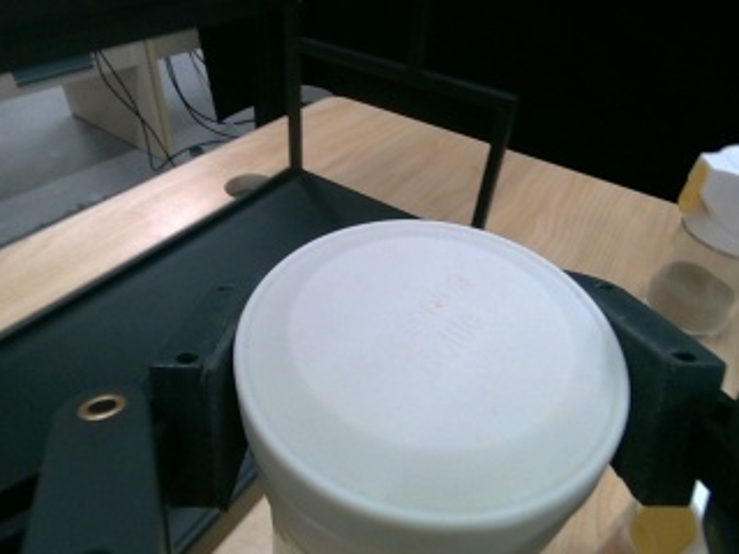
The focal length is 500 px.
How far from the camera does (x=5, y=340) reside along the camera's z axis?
1.093ft

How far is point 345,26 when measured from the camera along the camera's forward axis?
99.7cm

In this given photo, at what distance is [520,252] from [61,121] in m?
2.422

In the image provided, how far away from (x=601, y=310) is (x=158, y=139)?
1946mm

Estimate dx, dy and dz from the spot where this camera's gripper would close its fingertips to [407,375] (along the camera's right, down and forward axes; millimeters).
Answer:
(-1, 6, -42)

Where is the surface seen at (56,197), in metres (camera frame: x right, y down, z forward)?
(-1.021, -0.260, 1.600)

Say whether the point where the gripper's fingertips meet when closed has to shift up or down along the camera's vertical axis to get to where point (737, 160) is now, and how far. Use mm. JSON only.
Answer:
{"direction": "up", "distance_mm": 91}

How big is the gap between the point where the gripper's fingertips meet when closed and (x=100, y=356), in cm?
29.4

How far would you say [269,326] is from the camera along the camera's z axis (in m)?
0.078

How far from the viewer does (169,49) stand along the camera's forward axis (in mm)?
1629

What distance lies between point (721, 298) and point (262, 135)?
0.530 metres

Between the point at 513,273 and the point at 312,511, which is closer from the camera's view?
the point at 312,511

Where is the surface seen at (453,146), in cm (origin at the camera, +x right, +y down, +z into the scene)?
(11.5, -18.0, 69.5)

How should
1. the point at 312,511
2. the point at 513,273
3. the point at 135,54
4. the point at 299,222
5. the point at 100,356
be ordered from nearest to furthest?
the point at 312,511 < the point at 513,273 < the point at 100,356 < the point at 299,222 < the point at 135,54

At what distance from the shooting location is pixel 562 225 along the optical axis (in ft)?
1.759

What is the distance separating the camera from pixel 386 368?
7.3 centimetres

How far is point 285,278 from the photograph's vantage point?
8.6 centimetres

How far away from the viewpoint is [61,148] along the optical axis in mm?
1846

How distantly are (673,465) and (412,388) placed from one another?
0.136 ft

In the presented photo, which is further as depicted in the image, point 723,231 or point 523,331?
point 723,231

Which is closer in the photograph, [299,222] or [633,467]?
[633,467]

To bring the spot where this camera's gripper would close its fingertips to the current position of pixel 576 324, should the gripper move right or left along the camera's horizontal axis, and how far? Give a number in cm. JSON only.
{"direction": "right", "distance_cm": 2.6}

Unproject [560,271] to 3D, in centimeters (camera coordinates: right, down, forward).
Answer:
(3.4, -0.1, 8.9)

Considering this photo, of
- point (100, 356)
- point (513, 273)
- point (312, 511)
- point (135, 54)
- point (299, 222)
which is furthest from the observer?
point (135, 54)

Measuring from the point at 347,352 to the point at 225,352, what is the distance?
19 millimetres

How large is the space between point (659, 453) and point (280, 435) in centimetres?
5.5

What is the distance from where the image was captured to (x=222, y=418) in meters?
0.075
